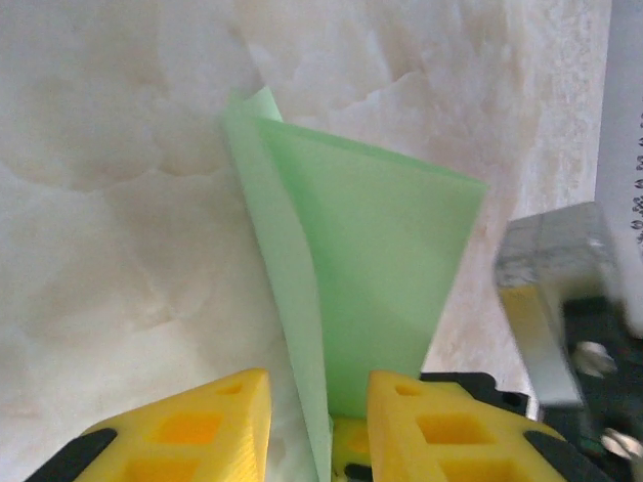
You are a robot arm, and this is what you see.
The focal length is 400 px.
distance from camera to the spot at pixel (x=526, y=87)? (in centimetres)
~32.6 centimetres
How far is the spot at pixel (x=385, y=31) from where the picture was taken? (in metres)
~0.185 metres
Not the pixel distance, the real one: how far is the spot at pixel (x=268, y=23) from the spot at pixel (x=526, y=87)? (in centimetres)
~26.8 centimetres
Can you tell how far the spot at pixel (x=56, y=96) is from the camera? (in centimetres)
~9.4 centimetres
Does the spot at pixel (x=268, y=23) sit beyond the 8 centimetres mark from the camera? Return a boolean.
true
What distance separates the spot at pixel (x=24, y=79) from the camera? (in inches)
~3.5 inches
